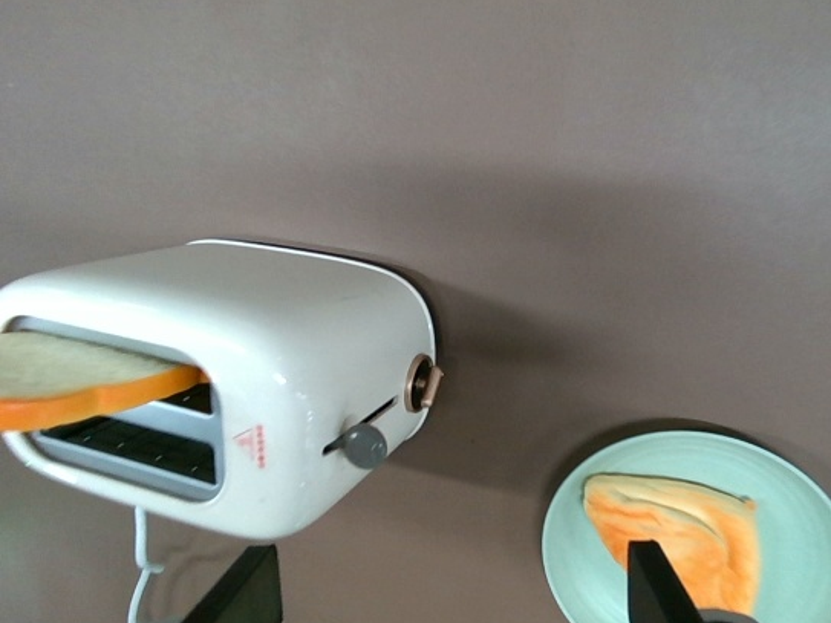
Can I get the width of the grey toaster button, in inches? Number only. 0.9
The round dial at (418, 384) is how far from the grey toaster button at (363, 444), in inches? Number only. 4.0
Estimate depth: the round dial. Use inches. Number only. 15.2
